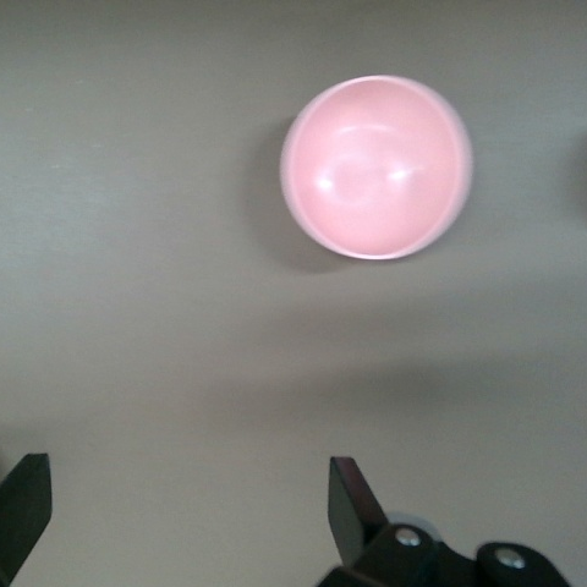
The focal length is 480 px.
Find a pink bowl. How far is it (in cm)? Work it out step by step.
Location: (378, 159)
Edges: (376, 76), (376, 258)
Apparent size = 258 - 76 = 182 px
True size ~ 13.9 cm
Distance from the camera = focal length * true size / apparent size = 480 * 13.9 / 182 = 36.7 cm
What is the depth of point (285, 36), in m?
0.40
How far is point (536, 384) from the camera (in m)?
0.42
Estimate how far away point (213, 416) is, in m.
0.44
